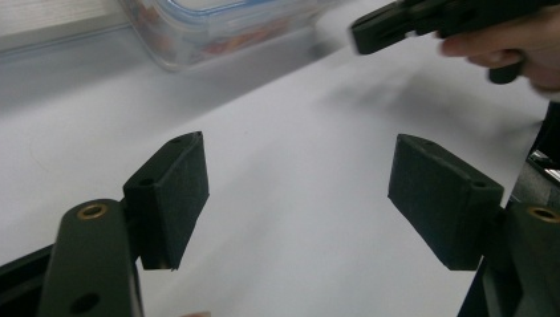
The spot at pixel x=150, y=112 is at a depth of 0.19 m.
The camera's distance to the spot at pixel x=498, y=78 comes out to 0.26 m.
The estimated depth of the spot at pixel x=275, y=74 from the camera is 0.25 m.
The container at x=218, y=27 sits 0.19 m from the camera.
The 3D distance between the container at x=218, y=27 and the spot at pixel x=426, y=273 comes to 0.21 m.
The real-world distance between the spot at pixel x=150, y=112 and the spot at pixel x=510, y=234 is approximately 0.19 m.
